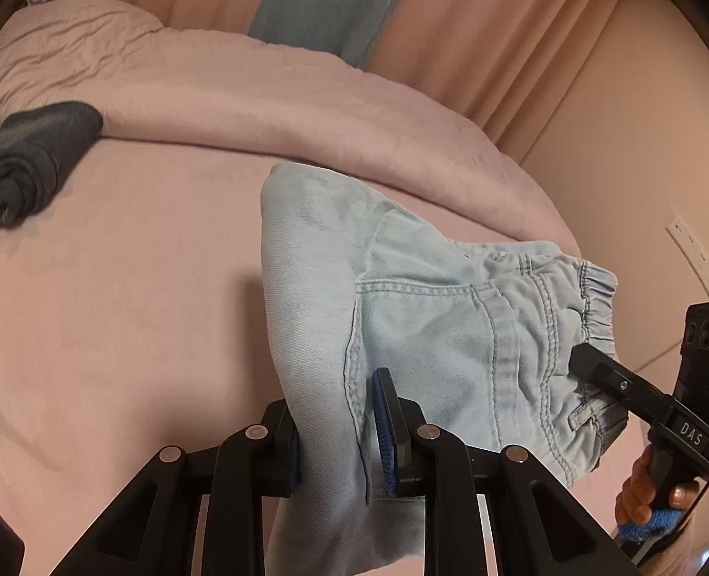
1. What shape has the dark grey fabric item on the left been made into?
A rolled-up bundle
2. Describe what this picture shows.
Black grippers hold up a light blue denim garment over a bed with pink bedding, with a rolled dark grey fabric item lying on the left.
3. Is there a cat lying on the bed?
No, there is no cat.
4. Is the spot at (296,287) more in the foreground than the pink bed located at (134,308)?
yes
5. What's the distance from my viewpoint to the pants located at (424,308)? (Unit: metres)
It's roughly 0.154 meters from the lens.
